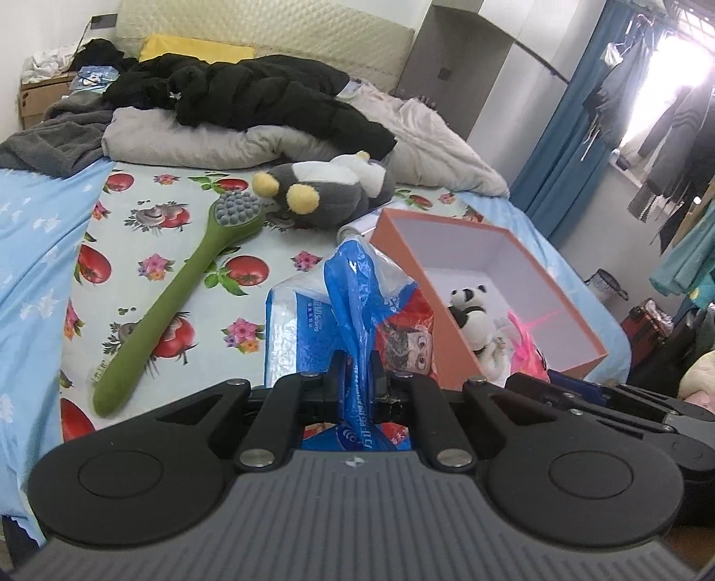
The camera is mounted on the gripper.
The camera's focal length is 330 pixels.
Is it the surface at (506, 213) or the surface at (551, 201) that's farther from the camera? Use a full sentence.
Measured from the camera, the farther of the surface at (506, 213) and the surface at (551, 201) is the surface at (551, 201).
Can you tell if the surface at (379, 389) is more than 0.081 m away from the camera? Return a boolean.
True
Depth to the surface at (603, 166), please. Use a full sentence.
From the viewpoint of this photo, the surface at (603, 166) is 1.837 m away.
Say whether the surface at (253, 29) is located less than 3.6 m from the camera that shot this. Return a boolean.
True
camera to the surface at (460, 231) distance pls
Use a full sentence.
The distance from the camera to the surface at (460, 231) is 0.617 m.
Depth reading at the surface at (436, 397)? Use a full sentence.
The z-distance from the camera to the surface at (436, 397) is 0.089 m.
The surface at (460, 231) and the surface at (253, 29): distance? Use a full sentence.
Taking depth into account, the surface at (460, 231) and the surface at (253, 29) are 1.754 m apart.
